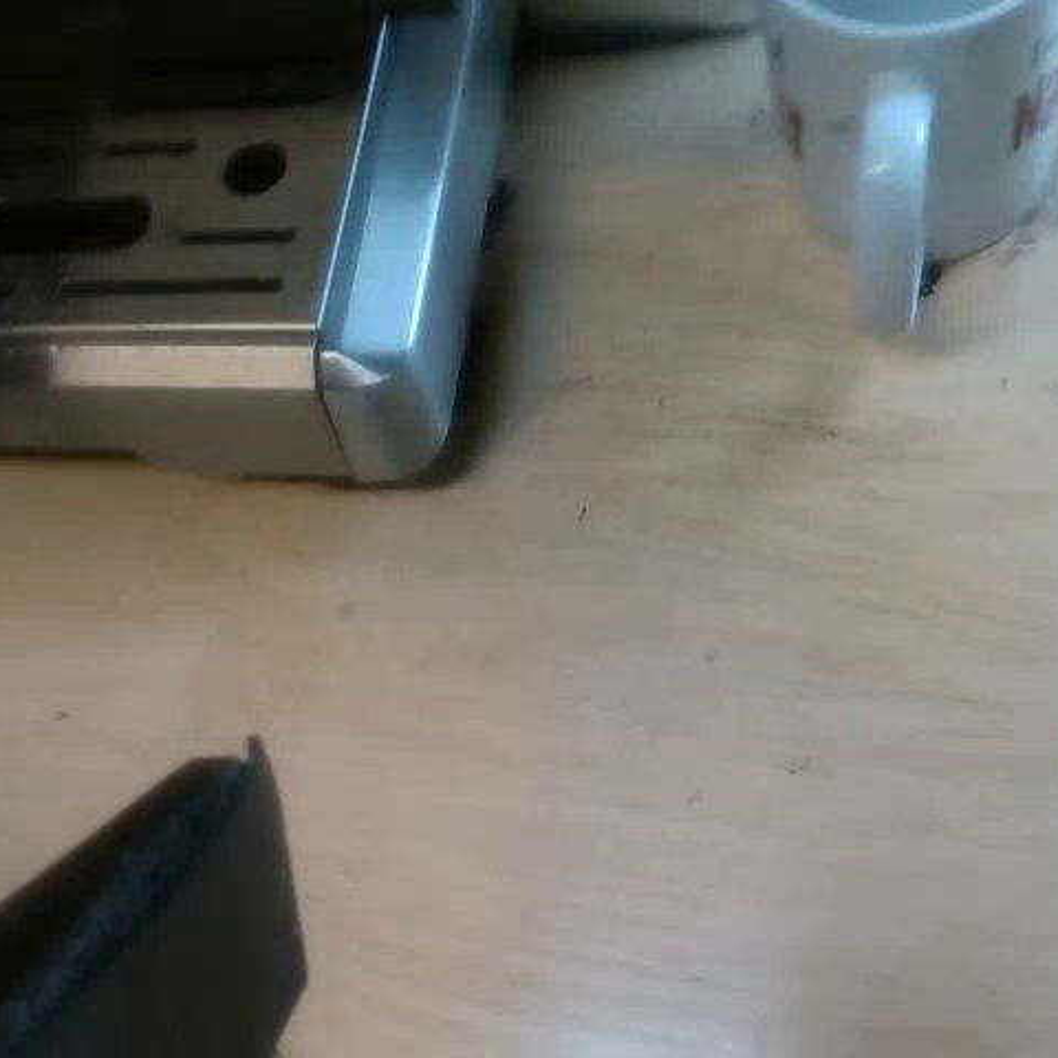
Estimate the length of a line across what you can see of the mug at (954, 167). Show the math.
Actual span ≈ 7.4 cm
Opposite edges: (799, 167), (1052, 167)
Span in the image = 1052 - 799 = 253 px
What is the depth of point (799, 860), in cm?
33.6
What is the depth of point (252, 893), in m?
0.09
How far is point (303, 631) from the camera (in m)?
0.38
